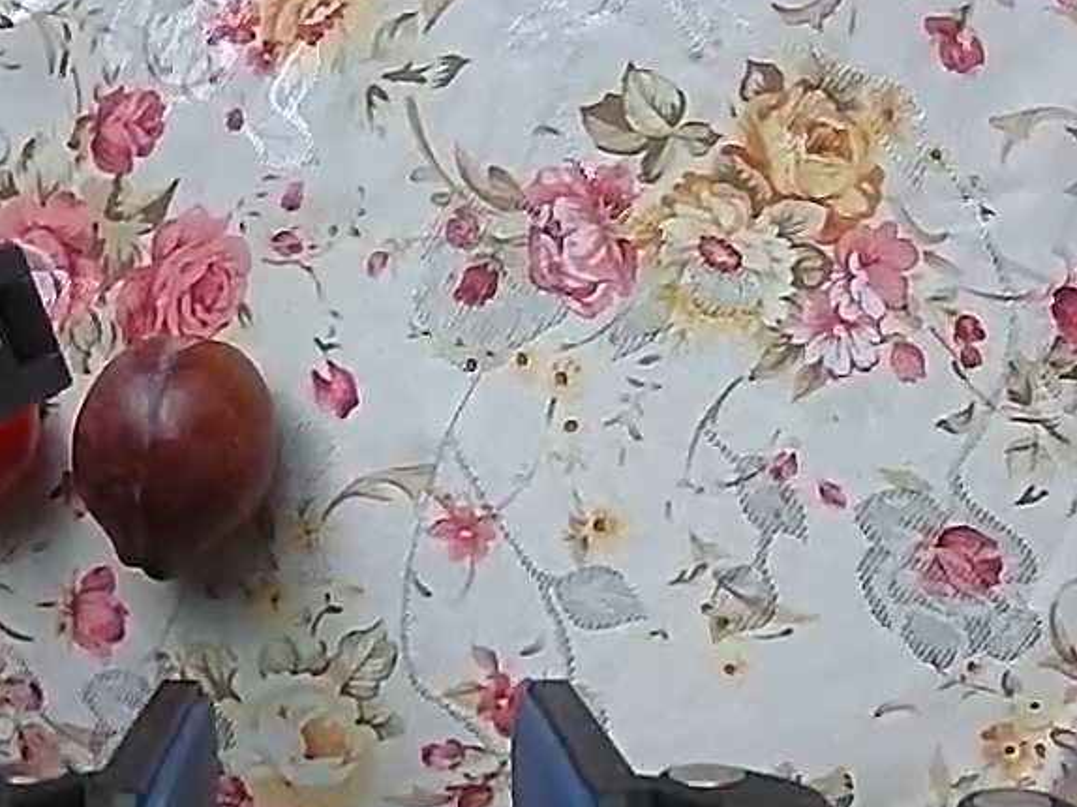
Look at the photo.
width check, the dark plum vs 87 millimetres: is it wider
Answer yes or no. -> No.
Give me the range from the camera to the dark plum. Tell me briefly. -> The dark plum lies at roughly 225 millimetres from the camera.
